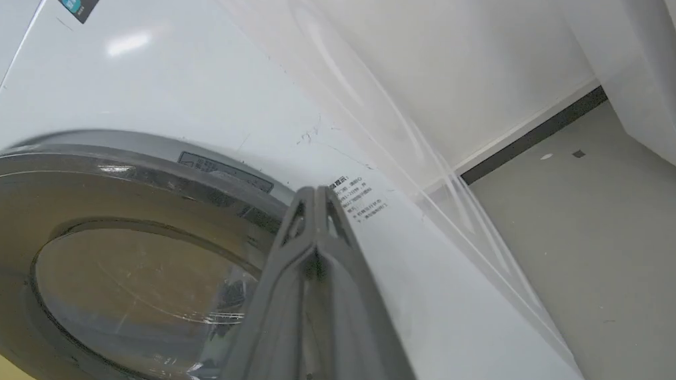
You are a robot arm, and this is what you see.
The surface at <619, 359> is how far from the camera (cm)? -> 47
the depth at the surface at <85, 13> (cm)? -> 19
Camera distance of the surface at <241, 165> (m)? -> 0.24
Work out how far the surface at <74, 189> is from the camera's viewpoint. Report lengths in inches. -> 9
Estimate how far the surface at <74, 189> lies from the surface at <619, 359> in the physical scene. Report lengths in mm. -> 670
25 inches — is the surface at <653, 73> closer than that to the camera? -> Yes.
